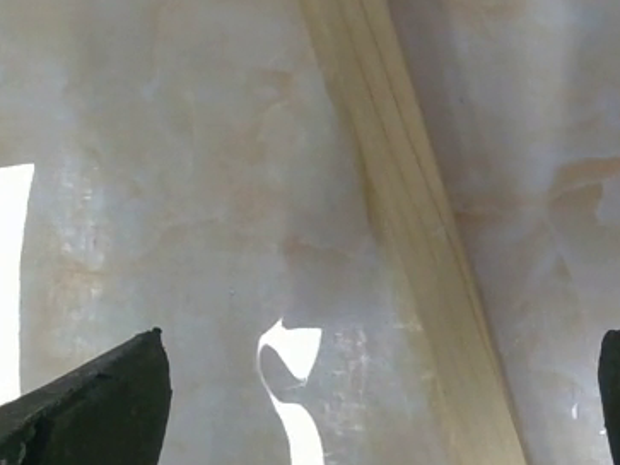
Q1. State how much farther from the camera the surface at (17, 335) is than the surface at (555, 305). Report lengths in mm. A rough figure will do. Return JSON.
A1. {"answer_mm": 45}

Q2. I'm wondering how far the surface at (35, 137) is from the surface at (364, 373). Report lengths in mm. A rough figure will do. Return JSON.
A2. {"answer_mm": 110}

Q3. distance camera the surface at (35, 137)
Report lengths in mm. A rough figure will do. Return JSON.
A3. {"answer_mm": 212}

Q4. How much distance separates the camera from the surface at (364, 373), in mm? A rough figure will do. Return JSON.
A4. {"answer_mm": 200}

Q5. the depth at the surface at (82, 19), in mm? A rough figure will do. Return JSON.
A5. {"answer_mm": 201}

